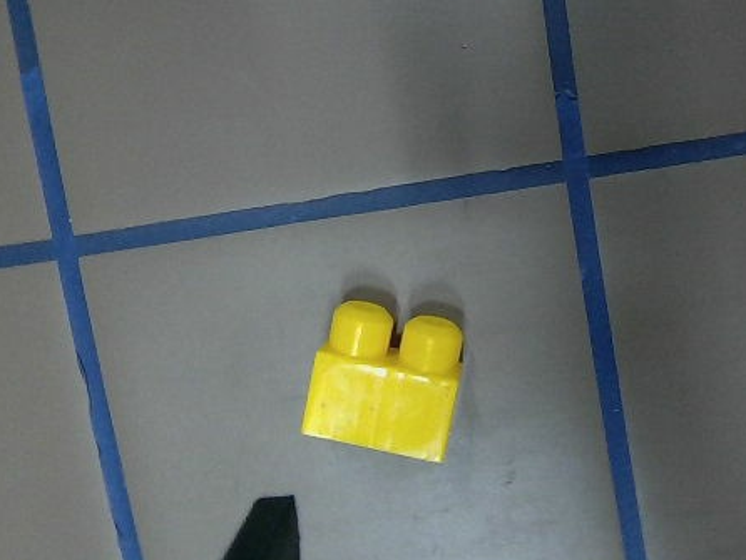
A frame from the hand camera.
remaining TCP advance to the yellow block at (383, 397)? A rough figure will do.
Ignoring sideways offset, the yellow block at (383, 397) is ahead of the fingertips along the approach axis by 17 cm.

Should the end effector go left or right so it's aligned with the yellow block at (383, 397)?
The lateral correction needed for the yellow block at (383, 397) is to the left.

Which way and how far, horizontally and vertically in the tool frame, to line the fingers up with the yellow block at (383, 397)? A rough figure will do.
To center the yellow block at (383, 397) on the tool axis, the gripper moves 5 cm left and 3 cm down.

